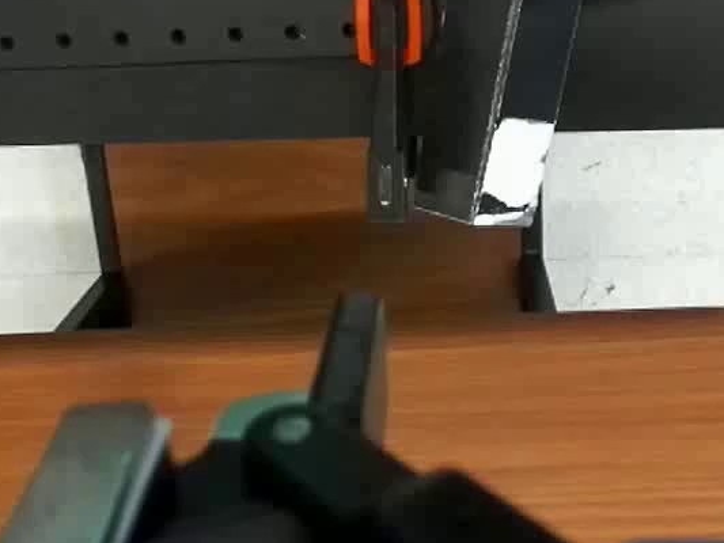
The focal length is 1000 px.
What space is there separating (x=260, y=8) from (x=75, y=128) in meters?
0.109

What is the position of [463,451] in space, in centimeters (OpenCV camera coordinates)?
(5.0, 8.6, 48.1)

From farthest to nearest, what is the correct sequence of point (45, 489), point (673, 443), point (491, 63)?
point (673, 443) → point (491, 63) → point (45, 489)

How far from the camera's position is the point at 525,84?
0.431 meters

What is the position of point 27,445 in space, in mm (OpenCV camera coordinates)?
(-155, 82, 501)

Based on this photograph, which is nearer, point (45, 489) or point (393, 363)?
point (45, 489)

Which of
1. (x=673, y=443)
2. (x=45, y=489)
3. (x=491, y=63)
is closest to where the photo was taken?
(x=45, y=489)

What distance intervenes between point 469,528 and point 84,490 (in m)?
0.041

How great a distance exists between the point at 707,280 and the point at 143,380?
89.4 centimetres

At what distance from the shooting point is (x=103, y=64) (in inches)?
18.56

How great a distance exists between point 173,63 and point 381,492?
395 millimetres

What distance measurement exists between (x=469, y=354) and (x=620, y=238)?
0.785m

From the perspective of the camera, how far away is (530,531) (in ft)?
0.295

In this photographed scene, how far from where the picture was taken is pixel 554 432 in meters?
0.472

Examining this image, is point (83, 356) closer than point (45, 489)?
No

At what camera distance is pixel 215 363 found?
0.478 metres

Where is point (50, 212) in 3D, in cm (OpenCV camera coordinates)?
(-37.2, -7.4, 126.9)

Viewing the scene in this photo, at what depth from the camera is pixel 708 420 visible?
0.461 meters

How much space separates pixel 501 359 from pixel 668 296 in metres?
0.819

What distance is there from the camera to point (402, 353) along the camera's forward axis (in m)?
0.466

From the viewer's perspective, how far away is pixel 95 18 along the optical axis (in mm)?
455

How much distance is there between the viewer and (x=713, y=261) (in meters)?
1.194
